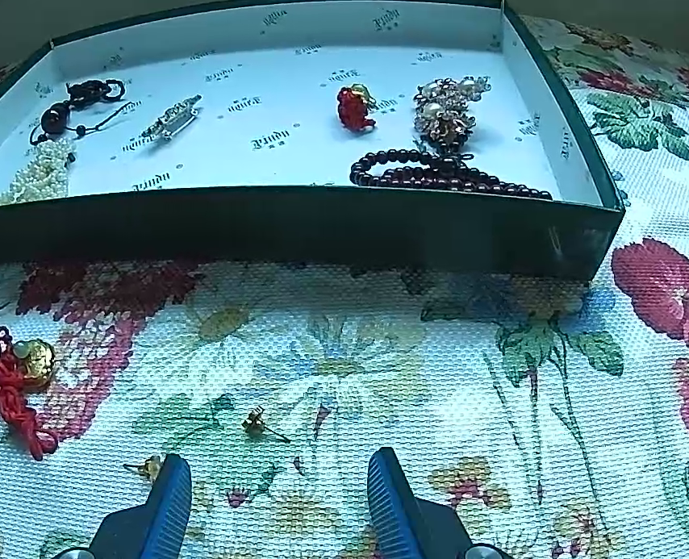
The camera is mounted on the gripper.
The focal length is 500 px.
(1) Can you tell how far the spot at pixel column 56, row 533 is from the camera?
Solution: Approximately 4.5 in.
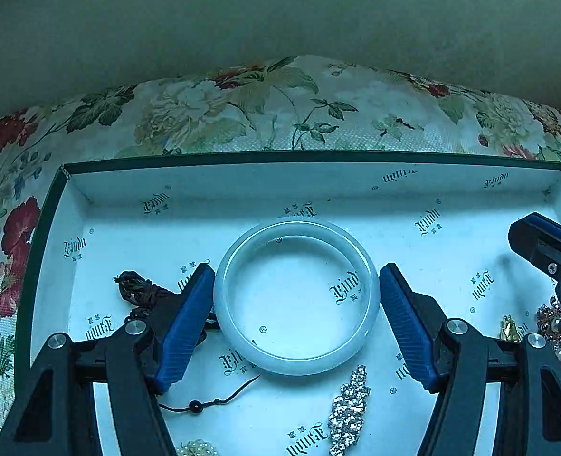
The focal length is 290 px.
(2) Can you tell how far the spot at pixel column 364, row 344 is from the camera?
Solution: Approximately 4.8 in.
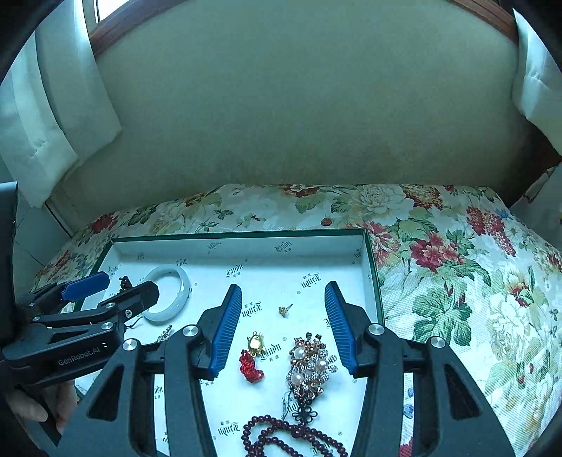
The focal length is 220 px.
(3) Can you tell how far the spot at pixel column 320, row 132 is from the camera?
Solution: Approximately 11.9 in.
